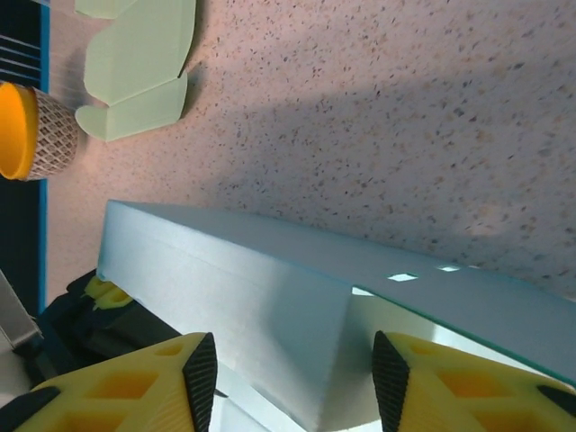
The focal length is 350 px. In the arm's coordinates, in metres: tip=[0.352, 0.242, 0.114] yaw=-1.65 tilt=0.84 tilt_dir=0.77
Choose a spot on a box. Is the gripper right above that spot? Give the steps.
Box: pixel (270, 287)
Going straight down, the gripper lands at: (294, 350)
Offset right in the picture ≈ -0.009 m
Offset up in the picture ≈ 0.016 m
Picture right, in the arm's axes = (cos(yaw), sin(yaw)) = (cos(-1.65), sin(-1.65)) = (-0.079, -0.997)
Picture up, in the arm's axes = (-sin(yaw), cos(yaw)) = (0.997, -0.079)
Move = offset right × picture right + offset up × picture up = -0.009 × (-0.079, -0.997) + 0.016 × (0.997, -0.079) = (0.017, 0.008) m
New position = tip + move = (0.352, 0.242) + (0.017, 0.008) = (0.369, 0.250) m
Length of the move = √(0.017² + 0.008²) = 0.019 m
Lined up (within 0.02 m)? 0.019 < 0.02, so yes
